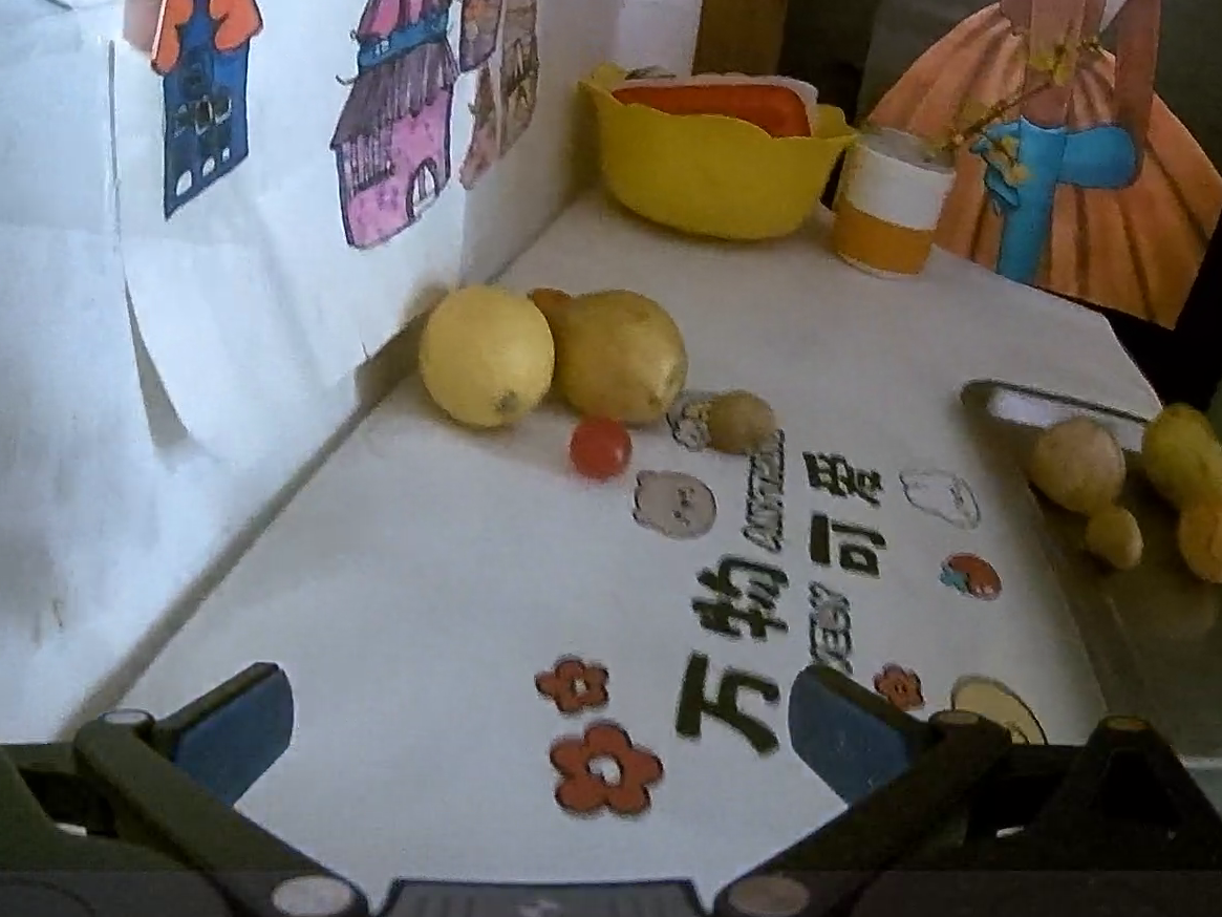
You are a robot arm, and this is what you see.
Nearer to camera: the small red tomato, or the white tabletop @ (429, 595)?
the white tabletop
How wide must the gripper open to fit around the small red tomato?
roughly 0.024m
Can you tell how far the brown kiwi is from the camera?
roughly 0.321m
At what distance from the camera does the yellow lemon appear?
roughly 0.299m
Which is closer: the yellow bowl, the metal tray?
the metal tray
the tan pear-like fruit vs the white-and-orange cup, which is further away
the white-and-orange cup
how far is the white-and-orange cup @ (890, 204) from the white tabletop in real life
roughly 0.457m
